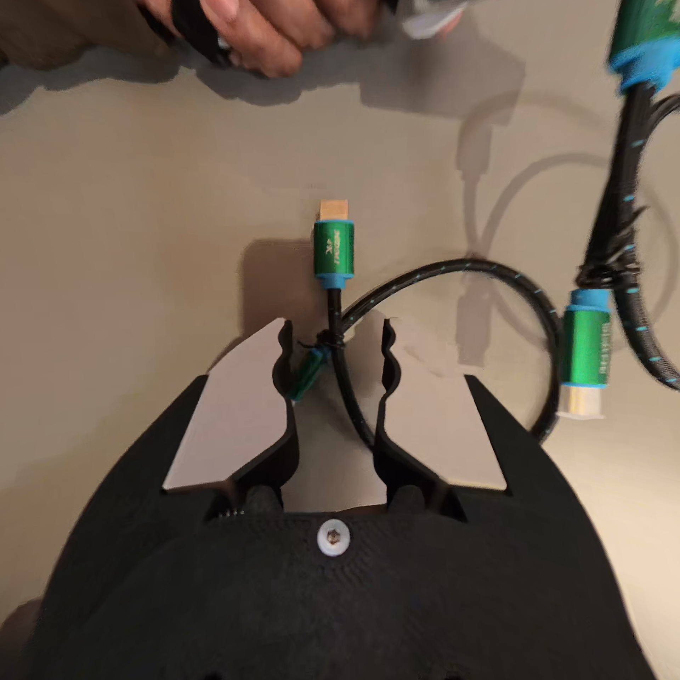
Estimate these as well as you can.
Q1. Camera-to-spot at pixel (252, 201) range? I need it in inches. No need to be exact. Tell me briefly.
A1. Close to 6 in.

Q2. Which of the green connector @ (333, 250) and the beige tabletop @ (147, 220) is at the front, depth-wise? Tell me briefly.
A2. The green connector is nearer the lens.

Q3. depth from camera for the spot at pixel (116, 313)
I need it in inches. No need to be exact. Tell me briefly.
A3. Approximately 6 in.

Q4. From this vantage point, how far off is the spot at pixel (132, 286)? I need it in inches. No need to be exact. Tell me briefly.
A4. 6 in, roughly.

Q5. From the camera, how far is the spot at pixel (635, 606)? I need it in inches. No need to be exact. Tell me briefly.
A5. 6 in, roughly.

